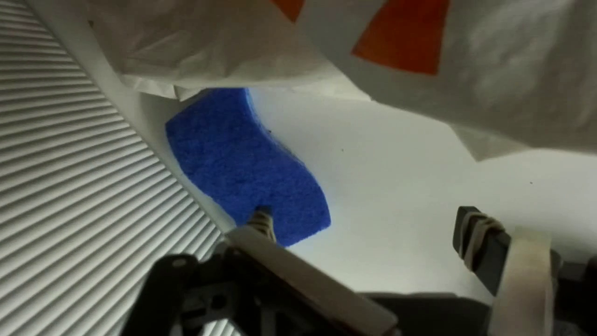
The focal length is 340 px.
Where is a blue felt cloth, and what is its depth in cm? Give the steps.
Position in the image: (237, 164)
Endpoints: (194, 103), (298, 240)
Size in pixels = √((298 - 194)² + (240 - 103)²) = 172 px
Actual size ≈ 11.4 cm
Distance = focal length × actual size / size in pixels = 340 × 11.4 / 172 = 22.5 cm
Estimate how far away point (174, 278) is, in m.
0.093
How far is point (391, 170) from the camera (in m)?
0.219
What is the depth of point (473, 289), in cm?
23.3
